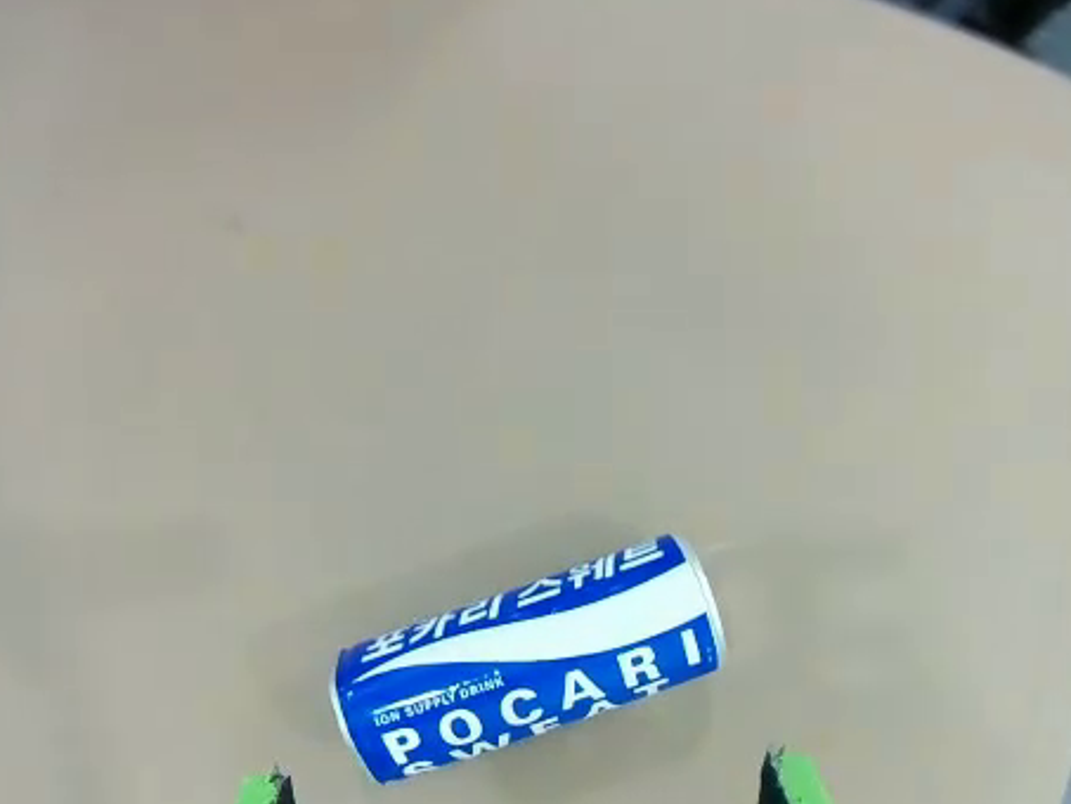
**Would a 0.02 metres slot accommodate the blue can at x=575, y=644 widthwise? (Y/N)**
N

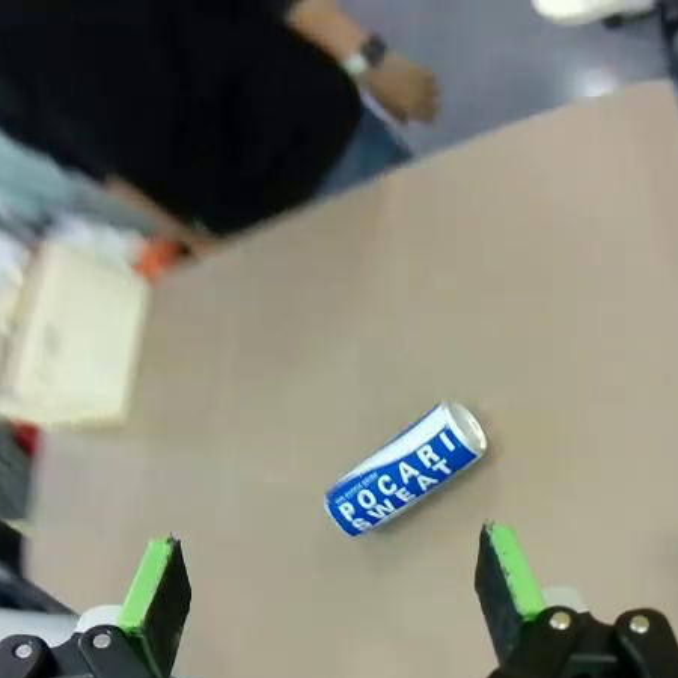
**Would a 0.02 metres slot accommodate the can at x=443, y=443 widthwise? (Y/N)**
N

